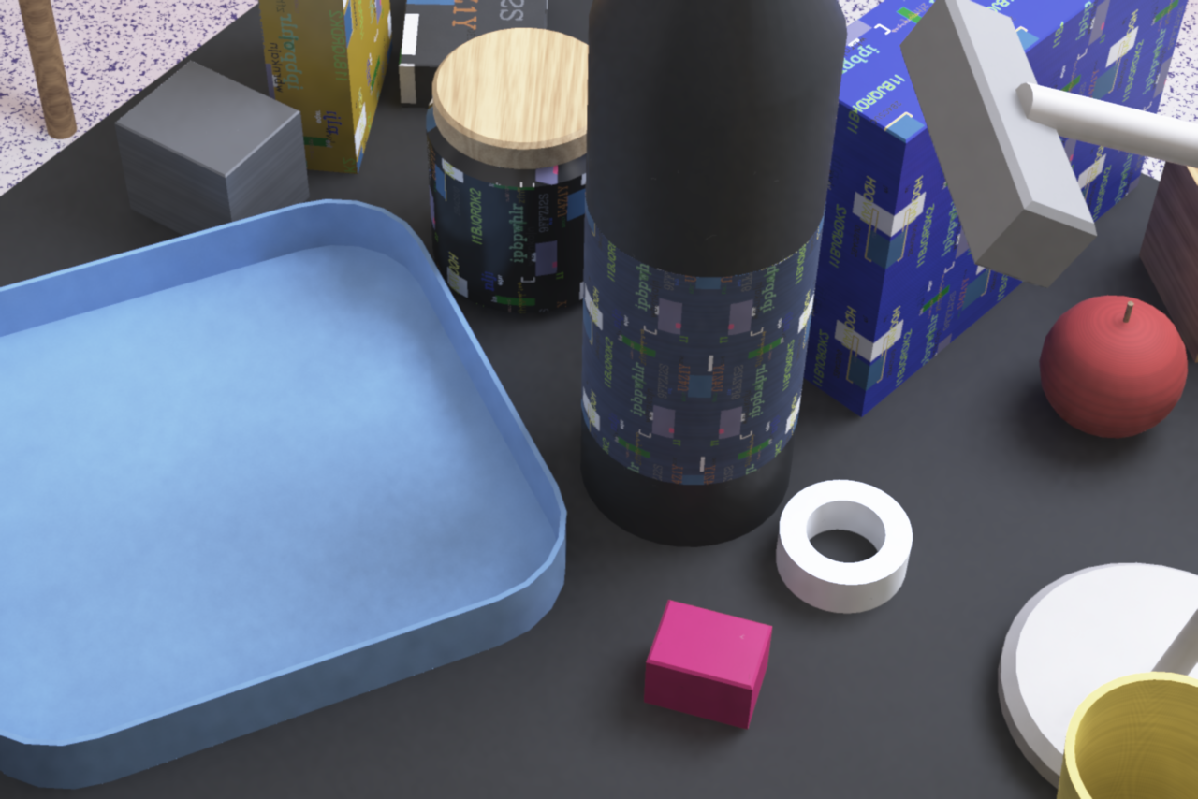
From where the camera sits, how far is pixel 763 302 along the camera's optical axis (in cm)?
79.7

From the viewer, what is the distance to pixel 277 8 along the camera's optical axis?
0.97 meters

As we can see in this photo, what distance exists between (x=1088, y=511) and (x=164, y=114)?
1.435 feet

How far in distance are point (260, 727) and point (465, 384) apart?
18.7cm

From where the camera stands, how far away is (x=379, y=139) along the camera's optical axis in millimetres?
1056

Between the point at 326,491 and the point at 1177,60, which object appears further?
the point at 1177,60

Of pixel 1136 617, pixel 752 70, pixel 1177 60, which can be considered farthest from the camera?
pixel 1177 60

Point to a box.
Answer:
(211, 152)

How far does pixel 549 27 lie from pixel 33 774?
0.48 m

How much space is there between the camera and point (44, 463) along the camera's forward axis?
91.5 cm

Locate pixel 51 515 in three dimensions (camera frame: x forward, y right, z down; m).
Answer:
(0.897, -0.222, 0.047)

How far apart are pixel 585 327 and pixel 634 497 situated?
0.250ft

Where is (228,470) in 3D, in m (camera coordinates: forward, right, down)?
(0.915, -0.153, 0.029)

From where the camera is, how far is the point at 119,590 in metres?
0.87

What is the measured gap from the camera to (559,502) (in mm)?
873

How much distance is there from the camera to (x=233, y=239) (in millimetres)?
979

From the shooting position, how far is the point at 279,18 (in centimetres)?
97.4

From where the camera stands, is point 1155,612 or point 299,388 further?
point 299,388

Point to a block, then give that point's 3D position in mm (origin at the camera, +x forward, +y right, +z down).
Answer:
(707,664), at (824, 40, 99)
